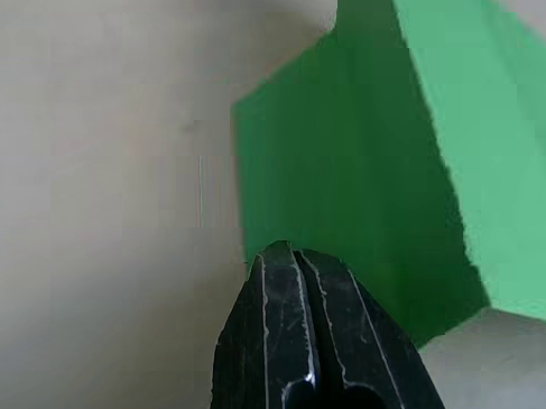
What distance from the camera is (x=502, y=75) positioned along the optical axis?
0.12 metres

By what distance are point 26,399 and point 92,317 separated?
0.02 meters

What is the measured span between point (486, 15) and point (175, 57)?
0.10 metres

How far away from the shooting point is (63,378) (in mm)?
84

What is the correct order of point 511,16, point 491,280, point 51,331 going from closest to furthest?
1. point 491,280
2. point 51,331
3. point 511,16

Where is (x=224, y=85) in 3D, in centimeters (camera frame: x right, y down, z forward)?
(-1.4, -3.5, 13.1)

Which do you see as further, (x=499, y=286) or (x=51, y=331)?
(x=51, y=331)

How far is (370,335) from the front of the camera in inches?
2.59

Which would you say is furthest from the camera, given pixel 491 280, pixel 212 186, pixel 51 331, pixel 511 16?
pixel 511 16

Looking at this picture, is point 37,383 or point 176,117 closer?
point 37,383

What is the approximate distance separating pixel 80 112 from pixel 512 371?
123 millimetres

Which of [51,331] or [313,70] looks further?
[313,70]

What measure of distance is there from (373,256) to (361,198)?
0.01m

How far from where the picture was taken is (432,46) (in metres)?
0.10

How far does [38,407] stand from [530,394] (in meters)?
0.10

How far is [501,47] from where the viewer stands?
0.13 metres

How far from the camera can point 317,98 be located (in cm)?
11.5

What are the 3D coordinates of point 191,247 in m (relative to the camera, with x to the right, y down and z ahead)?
(-0.019, 0.010, 0.103)

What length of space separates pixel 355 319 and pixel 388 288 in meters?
0.02

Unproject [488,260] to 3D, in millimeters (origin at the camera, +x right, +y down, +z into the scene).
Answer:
(33, 9, 68)

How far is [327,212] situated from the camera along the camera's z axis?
0.330 ft

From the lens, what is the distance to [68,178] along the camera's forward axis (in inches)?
4.16

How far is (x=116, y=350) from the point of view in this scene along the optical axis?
0.09 meters
